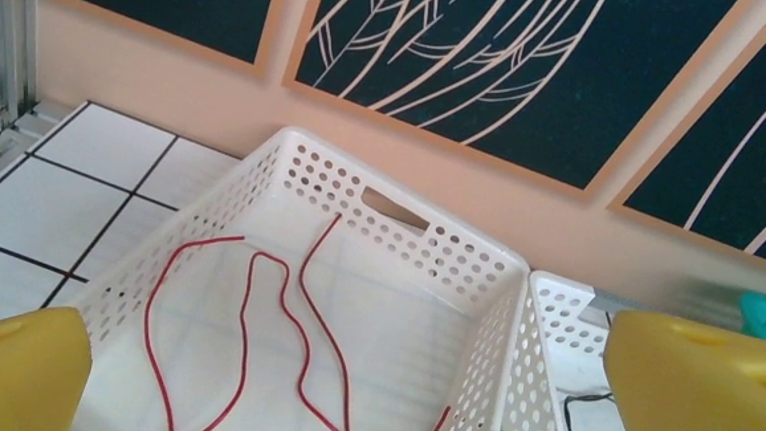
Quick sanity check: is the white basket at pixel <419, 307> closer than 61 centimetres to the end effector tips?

Yes

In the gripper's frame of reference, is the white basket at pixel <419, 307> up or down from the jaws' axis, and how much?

27.3 centimetres down

